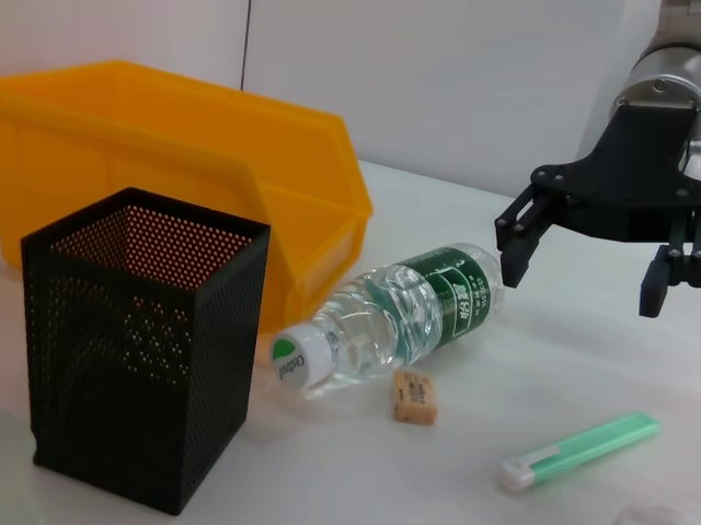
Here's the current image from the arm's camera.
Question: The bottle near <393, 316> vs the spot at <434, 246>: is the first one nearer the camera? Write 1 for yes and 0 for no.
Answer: 1

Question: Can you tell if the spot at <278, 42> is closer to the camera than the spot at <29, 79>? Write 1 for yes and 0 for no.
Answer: 0

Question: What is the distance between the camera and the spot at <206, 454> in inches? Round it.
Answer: approx. 12 inches

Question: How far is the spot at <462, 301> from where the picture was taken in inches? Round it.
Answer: approx. 16 inches

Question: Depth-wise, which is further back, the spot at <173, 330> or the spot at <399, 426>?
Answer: the spot at <399, 426>

